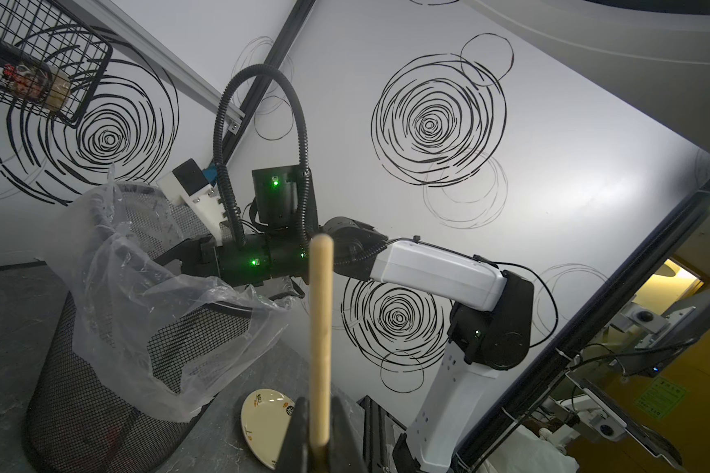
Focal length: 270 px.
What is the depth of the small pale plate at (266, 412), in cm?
49.8
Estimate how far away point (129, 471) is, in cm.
30.8
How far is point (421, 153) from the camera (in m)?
0.72
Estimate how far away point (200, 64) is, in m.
0.58
